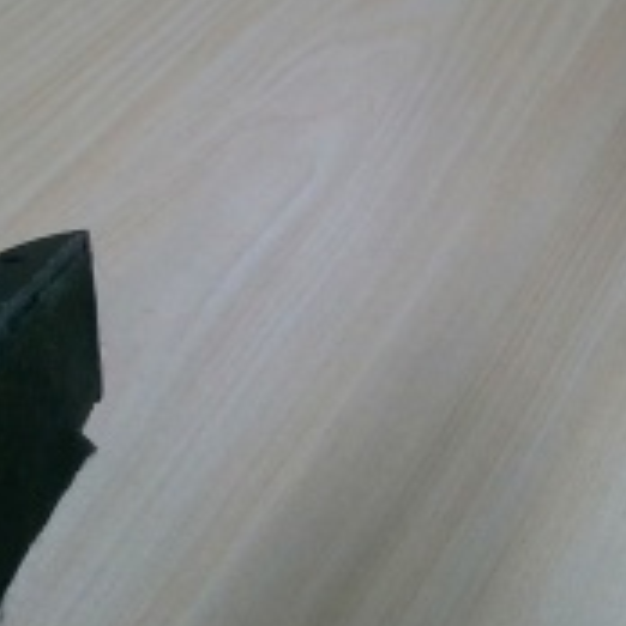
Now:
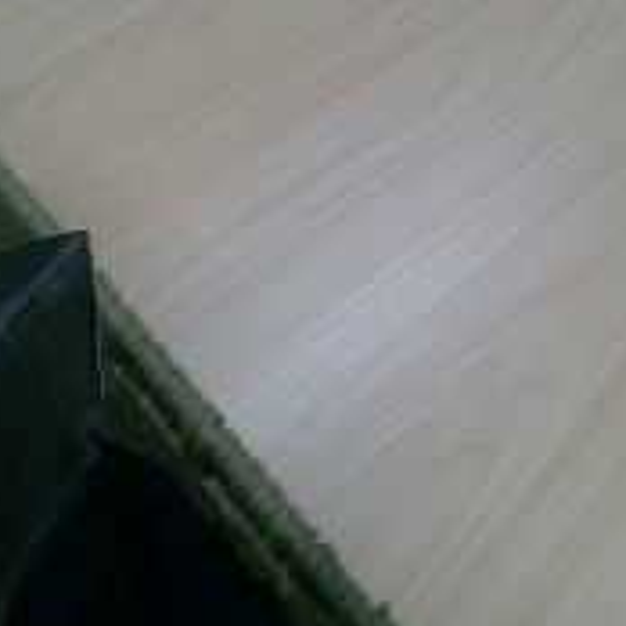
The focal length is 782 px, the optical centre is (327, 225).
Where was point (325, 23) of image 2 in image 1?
out of view
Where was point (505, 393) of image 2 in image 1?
hidden
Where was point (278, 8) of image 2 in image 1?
out of view
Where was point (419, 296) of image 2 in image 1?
out of view
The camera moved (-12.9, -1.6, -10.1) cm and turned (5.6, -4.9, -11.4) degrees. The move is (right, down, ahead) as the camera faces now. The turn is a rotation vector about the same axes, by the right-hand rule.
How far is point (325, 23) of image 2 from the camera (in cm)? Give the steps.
Same point in image 1: out of view, so can't triangulate
Estimated depth: about 41.3 cm
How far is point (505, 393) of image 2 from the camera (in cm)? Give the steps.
Same point in image 1: hidden, so can't triangulate
Estimated depth: about 29.1 cm
